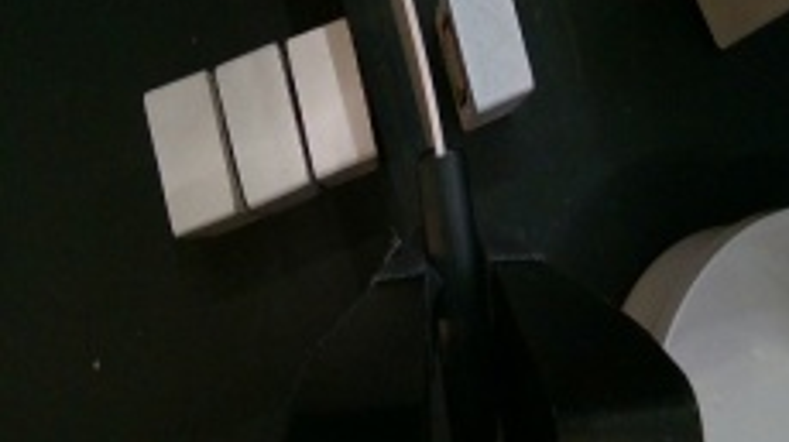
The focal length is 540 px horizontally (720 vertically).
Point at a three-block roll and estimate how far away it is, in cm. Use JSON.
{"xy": [255, 135], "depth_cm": 18.6}
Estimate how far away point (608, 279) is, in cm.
23.5
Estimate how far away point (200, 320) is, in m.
0.22
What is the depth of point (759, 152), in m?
0.25
